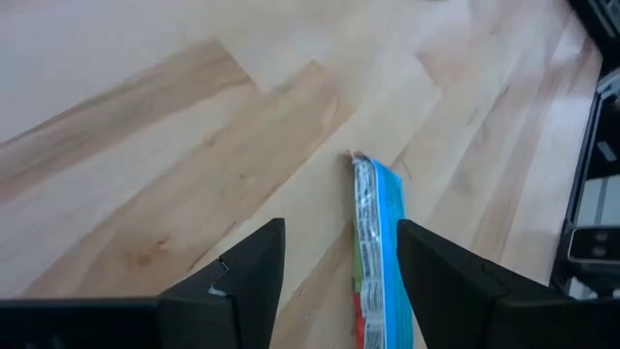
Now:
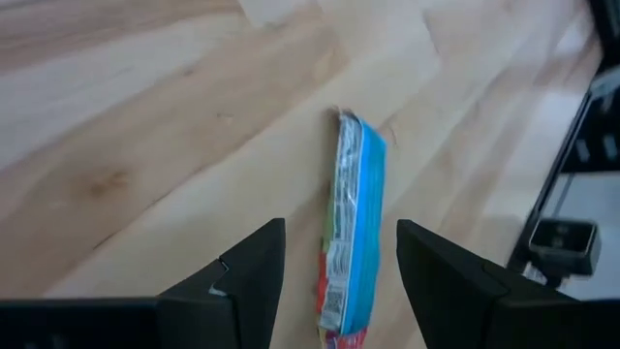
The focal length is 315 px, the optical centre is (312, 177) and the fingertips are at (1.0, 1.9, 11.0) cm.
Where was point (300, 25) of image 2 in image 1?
[305, 84]
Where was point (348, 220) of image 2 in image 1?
[375, 257]
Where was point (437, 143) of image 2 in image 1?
[452, 169]
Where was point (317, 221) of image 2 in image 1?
[346, 262]
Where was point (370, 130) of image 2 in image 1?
[383, 168]
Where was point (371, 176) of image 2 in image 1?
[391, 211]
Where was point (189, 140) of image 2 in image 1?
[217, 202]
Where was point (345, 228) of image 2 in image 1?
[373, 265]
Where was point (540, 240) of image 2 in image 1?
[578, 252]
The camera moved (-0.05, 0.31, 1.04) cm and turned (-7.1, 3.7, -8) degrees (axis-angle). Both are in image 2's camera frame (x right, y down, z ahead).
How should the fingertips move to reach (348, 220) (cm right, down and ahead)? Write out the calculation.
Same point in image 1: (375, 257)
Lens distortion: small
Without the rotation = (375, 257) rotated by (7.1, -3.7, 8) degrees = (344, 222)
Disparity in x = 344 − 348 = -4 px, too small to triangulate
Estimated depth ≈ 15.8 cm
Right of the camera = (x − centre x) × depth ÷ focal length = (348 − 312) × 15.8 ÷ 315 = 1.8 cm
Down from the camera = (y − centre y) × depth ÷ focal length = (220 − 177) × 15.8 ÷ 315 = 2.2 cm
Offset = (right, down, depth) − fingertips = (1.8, 2.2, 15.8) − (1.0, 1.9, 11.0) = (0.8, 0.3, 4.8) cm
Would the fingertips close on that exact spot? no
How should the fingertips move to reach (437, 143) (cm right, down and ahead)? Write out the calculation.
Same point in image 1: (452, 169)
Lens distortion: small
Without the rotation = (452, 169) rotated by (7.1, -3.7, 8) degrees = (432, 148)
Disparity in x = 432 − 437 = -5 px, too small to triangulate
Estimated depth ≈ 23.9 cm
Right of the camera = (x − centre x) × depth ÷ focal length = (437 − 312) × 23.9 ÷ 315 = 9.5 cm
Down from the camera = (y − centre y) × depth ÷ focal length = (143 − 177) × 23.9 ÷ 315 = -2.6 cm
Offset = (right, down, depth) − fingertips = (9.5, -2.6, 23.9) − (1.0, 1.9, 11.0) = (8.5, -4.5, 12.9) cm
Would the fingertips close on that exact spot? no
